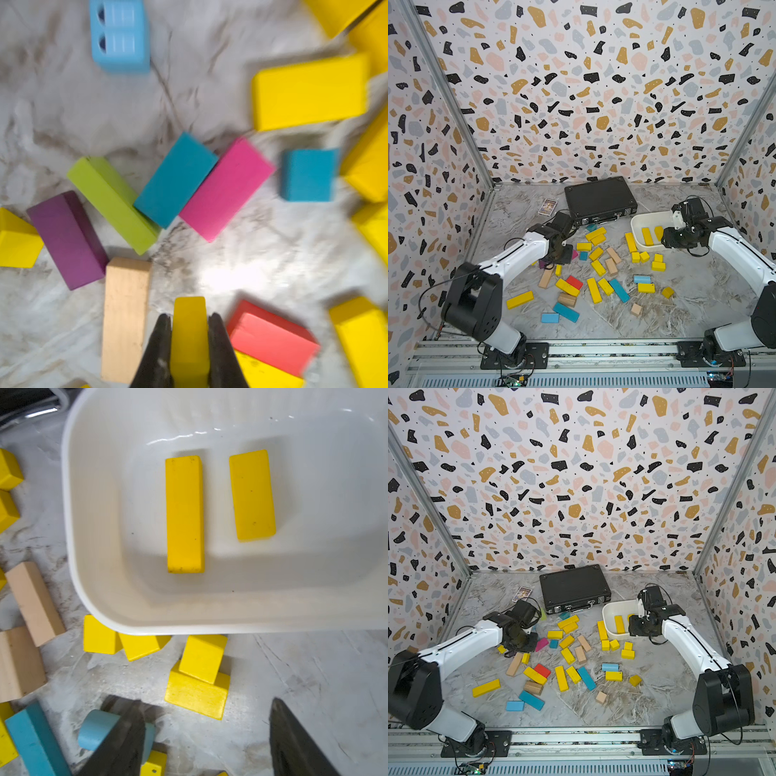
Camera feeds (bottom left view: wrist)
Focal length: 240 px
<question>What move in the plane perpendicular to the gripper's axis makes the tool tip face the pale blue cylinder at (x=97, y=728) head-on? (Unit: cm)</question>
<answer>left 9.8 centimetres, down 11.5 centimetres</answer>
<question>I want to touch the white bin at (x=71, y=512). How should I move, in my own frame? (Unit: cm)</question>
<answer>left 9.3 centimetres, up 5.2 centimetres, forward 9.8 centimetres</answer>
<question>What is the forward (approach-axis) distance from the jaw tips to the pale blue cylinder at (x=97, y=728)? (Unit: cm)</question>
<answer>about 6.8 centimetres</answer>
